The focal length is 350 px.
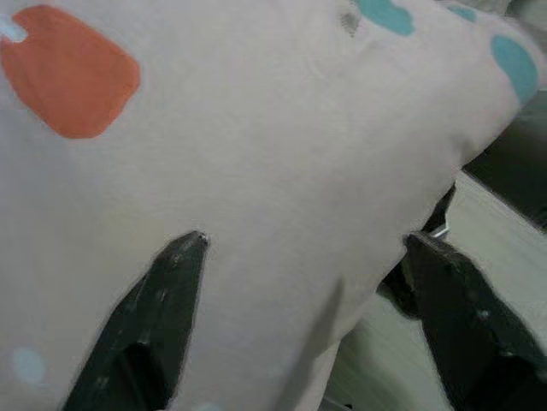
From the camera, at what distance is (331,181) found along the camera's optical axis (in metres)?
0.143

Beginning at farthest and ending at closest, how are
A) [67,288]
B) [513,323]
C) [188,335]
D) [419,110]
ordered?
[419,110] > [67,288] > [188,335] > [513,323]

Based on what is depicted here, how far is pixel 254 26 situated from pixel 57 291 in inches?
5.17

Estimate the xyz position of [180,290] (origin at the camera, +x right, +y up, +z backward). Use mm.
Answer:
(-22, -20, -84)

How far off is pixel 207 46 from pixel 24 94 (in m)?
0.076

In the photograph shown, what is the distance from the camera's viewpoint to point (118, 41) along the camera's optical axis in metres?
0.144

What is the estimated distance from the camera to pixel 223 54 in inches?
5.79

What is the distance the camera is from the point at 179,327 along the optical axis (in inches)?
3.33

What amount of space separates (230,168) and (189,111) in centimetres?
2.9

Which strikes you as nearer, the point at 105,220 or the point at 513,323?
the point at 513,323

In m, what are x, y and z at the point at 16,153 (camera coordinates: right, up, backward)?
(-0.102, 0.021, -0.139)

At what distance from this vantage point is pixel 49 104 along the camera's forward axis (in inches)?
5.54

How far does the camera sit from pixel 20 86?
14.3 centimetres

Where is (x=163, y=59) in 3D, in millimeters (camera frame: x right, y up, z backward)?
(-45, 61, -145)

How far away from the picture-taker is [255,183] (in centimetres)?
13.9

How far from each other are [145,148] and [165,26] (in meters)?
0.054

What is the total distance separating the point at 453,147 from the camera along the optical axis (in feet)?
0.548

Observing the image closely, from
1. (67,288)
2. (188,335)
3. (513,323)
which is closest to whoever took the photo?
(513,323)

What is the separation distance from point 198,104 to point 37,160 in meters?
0.067

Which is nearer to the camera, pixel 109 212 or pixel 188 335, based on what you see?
pixel 188 335

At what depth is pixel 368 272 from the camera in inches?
5.83

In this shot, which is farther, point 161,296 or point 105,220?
point 105,220

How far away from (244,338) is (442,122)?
0.129 metres
